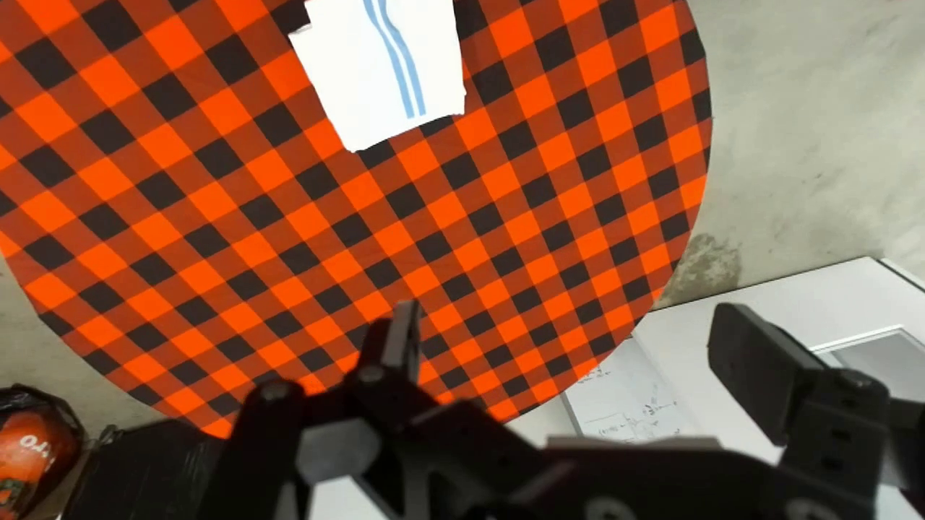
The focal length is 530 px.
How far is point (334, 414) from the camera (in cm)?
11.0
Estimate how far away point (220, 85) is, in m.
0.573
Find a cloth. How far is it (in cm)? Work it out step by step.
Pixel: (390, 72)
Endpoints: (309, 79), (460, 55)
Size in pixels = sqrt((460 - 309)^2 + (79 - 55)^2) = 153 px
True size: about 16.6 cm
Distance = focal length * true size / size in pixels = 530 * 16.6 / 153 = 57.5 cm
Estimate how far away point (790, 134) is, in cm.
160.7
